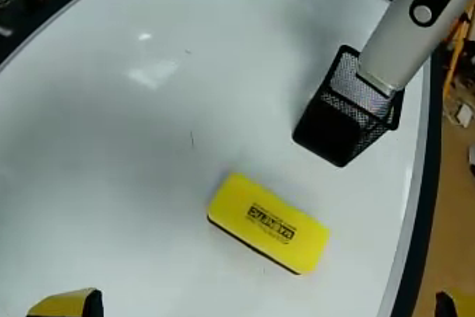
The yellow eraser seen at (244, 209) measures 51 mm across.
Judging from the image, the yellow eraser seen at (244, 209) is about 108 mm long.
